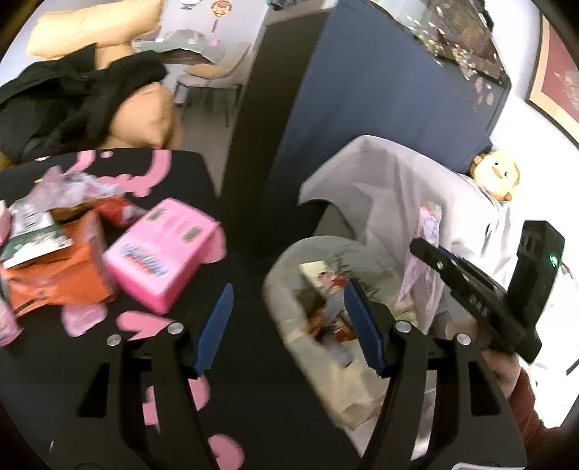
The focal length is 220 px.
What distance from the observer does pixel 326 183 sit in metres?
0.489

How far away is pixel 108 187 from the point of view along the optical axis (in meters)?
0.222

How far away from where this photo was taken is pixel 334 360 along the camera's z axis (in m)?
0.195

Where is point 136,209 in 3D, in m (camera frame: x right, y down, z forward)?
(-0.181, -0.026, 0.224)

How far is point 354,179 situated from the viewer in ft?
1.482

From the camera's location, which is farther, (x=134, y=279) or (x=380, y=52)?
(x=380, y=52)

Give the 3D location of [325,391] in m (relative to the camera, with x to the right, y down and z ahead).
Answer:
(0.039, 0.161, 0.178)

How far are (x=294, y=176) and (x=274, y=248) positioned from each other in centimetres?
23.0

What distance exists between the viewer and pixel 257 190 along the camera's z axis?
53.0 cm

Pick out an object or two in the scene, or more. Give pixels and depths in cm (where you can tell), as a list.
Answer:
- light grey trash bin (326,242): 33.6 cm
- pink box (163,253): 18.0 cm
- yellow duck toy (496,174)
- orange pack (54,275)
- black table (174,170): 35.3 cm
- beige cloth (398,181): 34.7 cm

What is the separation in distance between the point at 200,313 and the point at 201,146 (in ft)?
5.939

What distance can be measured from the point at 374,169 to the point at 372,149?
4.2cm

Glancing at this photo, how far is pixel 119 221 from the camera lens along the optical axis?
20.3 cm

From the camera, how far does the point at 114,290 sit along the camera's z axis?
0.162 meters

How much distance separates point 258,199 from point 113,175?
0.325 meters

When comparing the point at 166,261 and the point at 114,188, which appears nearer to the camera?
the point at 166,261

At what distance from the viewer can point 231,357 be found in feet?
0.588

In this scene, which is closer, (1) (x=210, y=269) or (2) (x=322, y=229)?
(1) (x=210, y=269)
